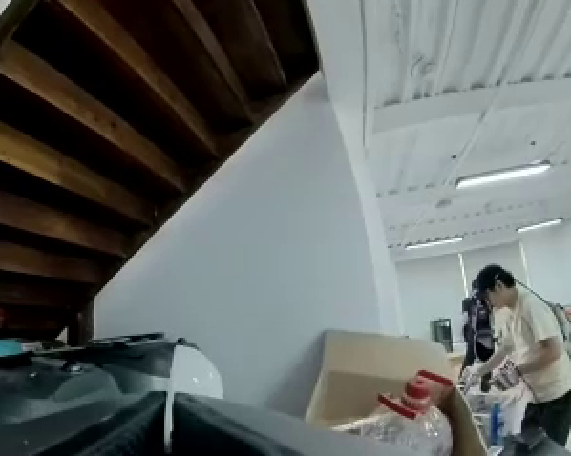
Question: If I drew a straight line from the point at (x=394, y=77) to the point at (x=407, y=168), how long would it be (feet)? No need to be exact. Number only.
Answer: 5

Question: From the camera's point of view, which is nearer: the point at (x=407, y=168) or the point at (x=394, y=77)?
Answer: point at (x=394, y=77)

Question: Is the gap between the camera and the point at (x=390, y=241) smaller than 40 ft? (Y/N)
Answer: Y

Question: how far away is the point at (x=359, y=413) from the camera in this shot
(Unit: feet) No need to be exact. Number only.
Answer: 3

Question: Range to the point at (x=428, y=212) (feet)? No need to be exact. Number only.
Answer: 15

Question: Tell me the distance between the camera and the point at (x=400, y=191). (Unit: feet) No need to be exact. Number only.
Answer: 13

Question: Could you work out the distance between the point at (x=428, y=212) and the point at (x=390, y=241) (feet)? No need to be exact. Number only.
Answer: 3

